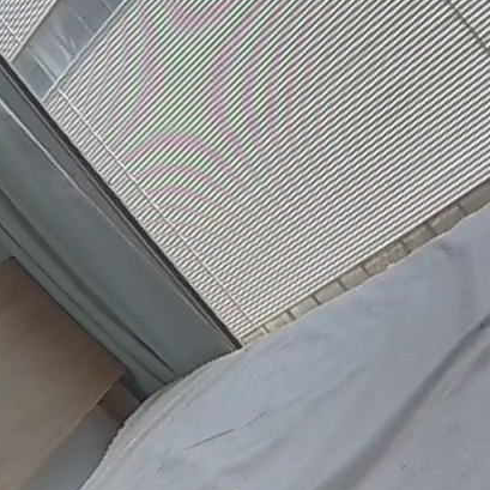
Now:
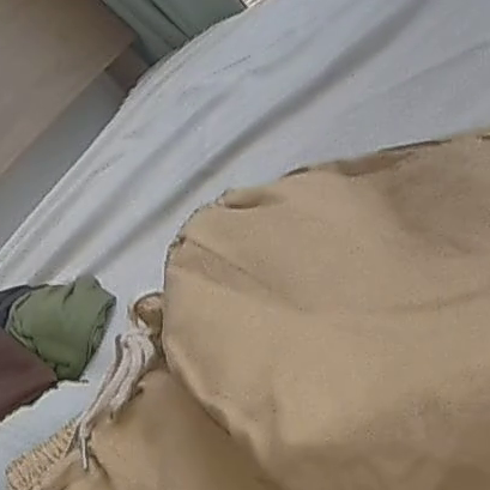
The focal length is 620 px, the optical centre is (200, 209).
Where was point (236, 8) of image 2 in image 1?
[223, 348]
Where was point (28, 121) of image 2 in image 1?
[14, 466]
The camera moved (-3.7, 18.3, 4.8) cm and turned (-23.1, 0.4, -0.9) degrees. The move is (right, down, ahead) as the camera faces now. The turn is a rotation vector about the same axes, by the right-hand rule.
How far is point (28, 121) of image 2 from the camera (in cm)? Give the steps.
Match in image 1: (14, 466)
Lens distortion: too large to triangulate
Depth ≈ 119.3 cm
